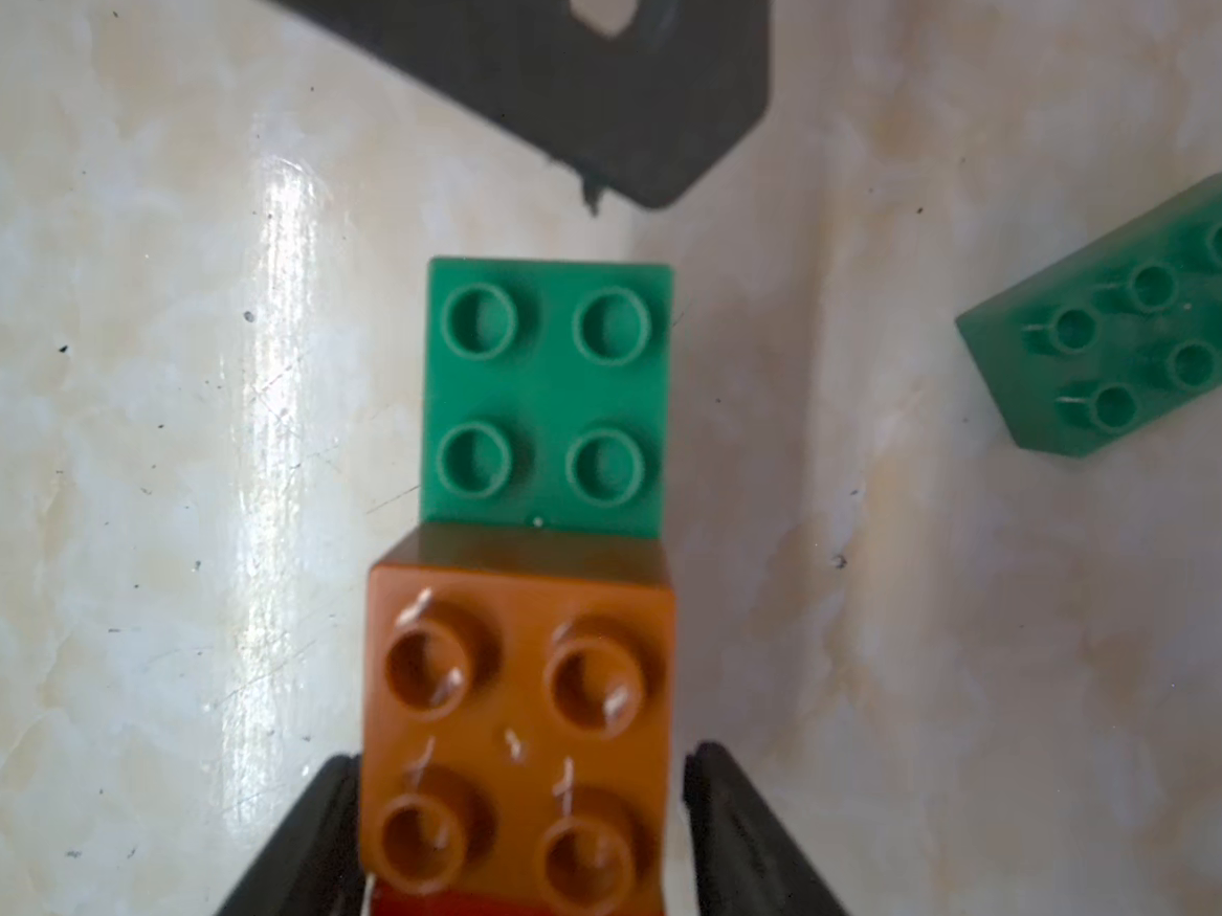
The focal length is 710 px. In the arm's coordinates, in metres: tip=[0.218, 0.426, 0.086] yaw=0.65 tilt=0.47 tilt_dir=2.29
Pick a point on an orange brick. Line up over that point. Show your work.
Orange brick: pixel (518, 658)
Where the gripper would land: (533, 800)
Gap right in the picture ≈ 0.000 m
Gap up in the picture ≈ 0.024 m
Picture right, in the arm's axes = (cos(yaw), sin(yaw)) = (cos(0.65), sin(0.65)) = (0.796, 0.605)
Picture up, in the arm's axes = (-sin(yaw), cos(yaw)) = (-0.605, 0.796)
Move = gap right × picture right + gap up × picture up = 0.000 × (0.796, 0.605) + 0.024 × (-0.605, 0.796) = (-0.015, 0.019) m
New position = tip + move = (0.218, 0.426) + (-0.015, 0.019) = (0.203, 0.445) m
Length of the move = √((-0.015)² + 0.019²) = 0.024 m
Lined up to begin with (within 0.02 m)? 0.024 ≥ 0.02, so no
